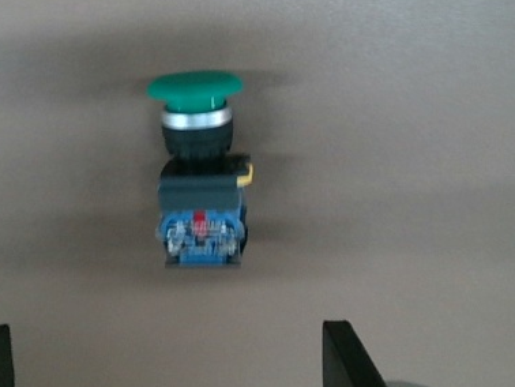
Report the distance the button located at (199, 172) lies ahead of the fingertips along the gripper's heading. 4.7 cm.
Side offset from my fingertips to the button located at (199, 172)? 1.0 cm to the right.
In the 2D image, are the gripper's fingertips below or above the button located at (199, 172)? Below.
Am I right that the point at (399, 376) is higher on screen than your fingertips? No.
